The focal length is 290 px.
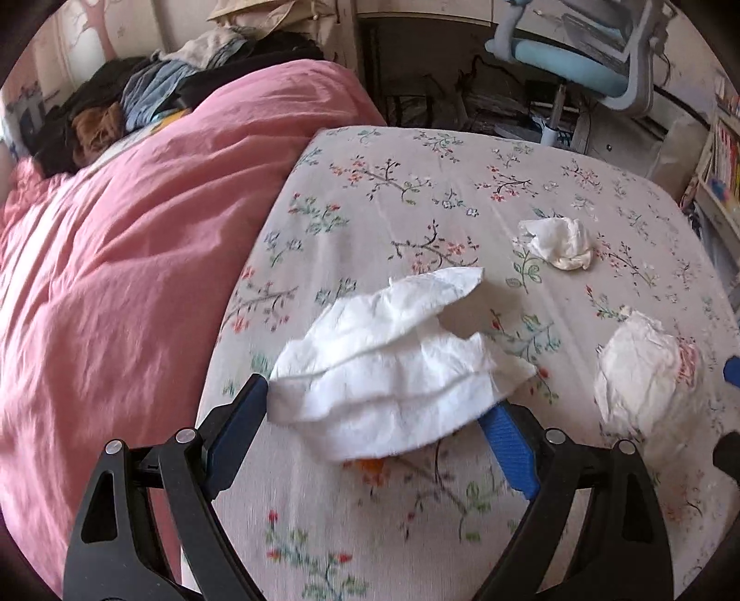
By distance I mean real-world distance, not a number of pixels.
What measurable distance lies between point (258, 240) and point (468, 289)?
0.429 feet

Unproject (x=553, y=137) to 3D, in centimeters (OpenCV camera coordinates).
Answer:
(55.4, -49.0, 60.9)

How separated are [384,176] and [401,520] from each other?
217mm

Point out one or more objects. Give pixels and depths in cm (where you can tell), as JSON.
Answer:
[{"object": "large flat white tissue", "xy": [392, 364], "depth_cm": 10.3}, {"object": "flowered bed sheet", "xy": [416, 194], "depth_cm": 19.1}, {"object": "orange scrap", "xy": [370, 464], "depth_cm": 10.2}, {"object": "pink duvet", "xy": [116, 277]}]

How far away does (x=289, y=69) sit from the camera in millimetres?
328

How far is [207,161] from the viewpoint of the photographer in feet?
0.609

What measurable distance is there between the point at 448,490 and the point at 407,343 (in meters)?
0.064

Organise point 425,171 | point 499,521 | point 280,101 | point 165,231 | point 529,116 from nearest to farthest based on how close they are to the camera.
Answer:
point 499,521 < point 165,231 < point 425,171 < point 280,101 < point 529,116

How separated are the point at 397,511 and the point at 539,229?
0.168m

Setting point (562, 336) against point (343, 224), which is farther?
point (343, 224)

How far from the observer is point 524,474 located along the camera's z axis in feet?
0.199

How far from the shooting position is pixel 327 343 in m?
0.117

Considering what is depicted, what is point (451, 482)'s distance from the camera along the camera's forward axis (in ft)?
0.312

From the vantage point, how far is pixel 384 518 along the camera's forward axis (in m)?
0.088

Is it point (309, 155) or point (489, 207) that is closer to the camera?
point (489, 207)

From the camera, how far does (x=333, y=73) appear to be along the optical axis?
0.341 meters

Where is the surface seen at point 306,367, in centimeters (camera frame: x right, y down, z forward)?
(-2.5, 2.7, 11.3)

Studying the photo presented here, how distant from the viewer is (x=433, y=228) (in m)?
0.172
